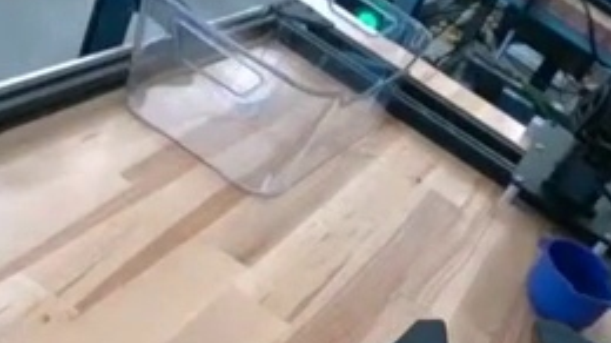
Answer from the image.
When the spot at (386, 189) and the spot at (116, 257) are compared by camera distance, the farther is the spot at (386, 189).
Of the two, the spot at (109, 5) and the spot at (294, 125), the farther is the spot at (109, 5).
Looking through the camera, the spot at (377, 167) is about 0.71 m away.
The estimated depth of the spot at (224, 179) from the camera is 0.60 m.
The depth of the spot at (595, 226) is 0.75 m.
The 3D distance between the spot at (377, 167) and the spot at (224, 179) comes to 0.17 m.
